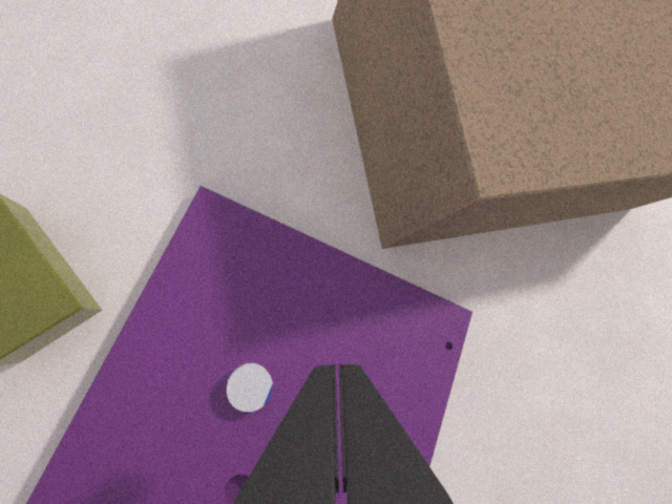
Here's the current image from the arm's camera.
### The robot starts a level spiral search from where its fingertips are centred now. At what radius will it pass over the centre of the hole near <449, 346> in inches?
3.0 inches

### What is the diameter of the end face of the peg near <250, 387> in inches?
0.7 inches

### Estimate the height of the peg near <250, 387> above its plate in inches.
0.3 inches

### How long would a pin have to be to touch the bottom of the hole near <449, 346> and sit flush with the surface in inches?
0.2 inches

